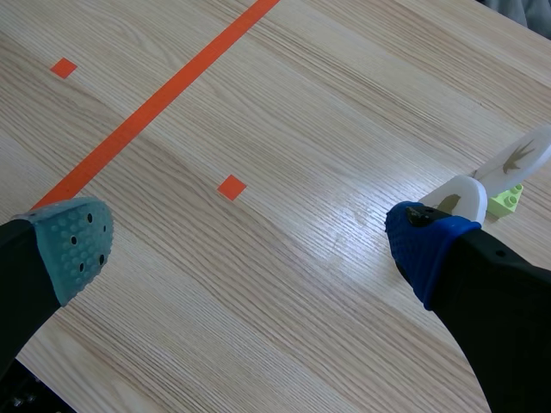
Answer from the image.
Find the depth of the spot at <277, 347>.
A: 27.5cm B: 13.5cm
A
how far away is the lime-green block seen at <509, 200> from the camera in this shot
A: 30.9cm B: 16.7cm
A
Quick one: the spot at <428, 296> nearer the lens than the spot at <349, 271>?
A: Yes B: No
A
